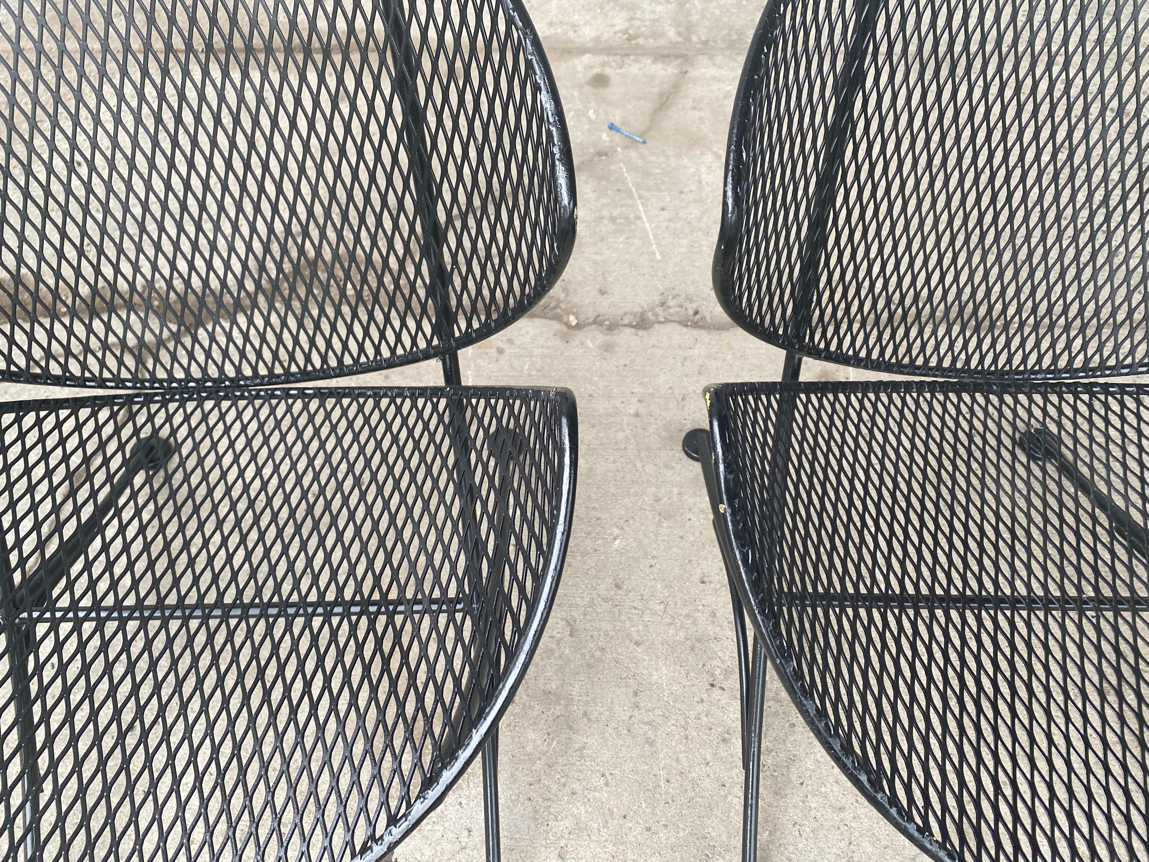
Operator: Distance between the metal support rod at pixel column 245, row 609 and point column 823, row 192 please
Robot: 55.9 cm.
Operator: Estimate the true distance between point column 958, row 706 and point column 688, row 628.
Robot: 38.2 cm.
Operator: What depth would a depth sensor at the camera report for the metal support rod at pixel column 245, row 609?
Robot: 71.4 cm.
Operator: Compute the depth of point column 958, row 706 in camera coordinates.
Robot: 67.8 cm.
Operator: Which one is closer up, point column 823, row 192 or point column 688, row 628?
Robot: Point column 823, row 192.
Operator: depth of point column 492, row 468
Robot: 76.6 cm.
